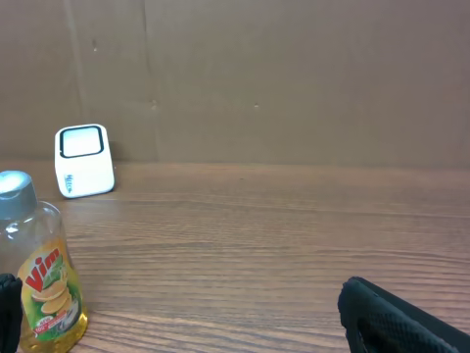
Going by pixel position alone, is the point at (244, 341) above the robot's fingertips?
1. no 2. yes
1

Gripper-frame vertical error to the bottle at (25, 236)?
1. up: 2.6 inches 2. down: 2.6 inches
2

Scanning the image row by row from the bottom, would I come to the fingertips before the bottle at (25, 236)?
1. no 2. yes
2

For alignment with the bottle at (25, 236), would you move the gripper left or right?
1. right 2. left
2

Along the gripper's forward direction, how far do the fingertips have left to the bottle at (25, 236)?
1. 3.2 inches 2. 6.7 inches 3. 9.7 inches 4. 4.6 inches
4

